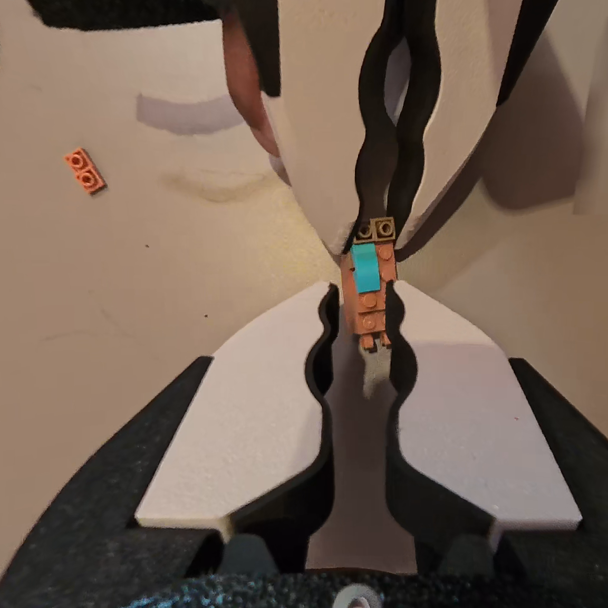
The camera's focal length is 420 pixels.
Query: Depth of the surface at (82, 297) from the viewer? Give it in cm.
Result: ~18.5 centimeters
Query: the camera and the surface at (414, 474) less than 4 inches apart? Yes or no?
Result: yes
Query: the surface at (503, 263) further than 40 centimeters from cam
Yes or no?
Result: no
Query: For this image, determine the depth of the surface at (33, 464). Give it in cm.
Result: ~18.2 centimeters
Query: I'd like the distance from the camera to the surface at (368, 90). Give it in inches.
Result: ~6.8 inches
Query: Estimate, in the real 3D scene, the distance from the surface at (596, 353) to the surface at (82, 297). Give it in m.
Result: ~0.208 meters
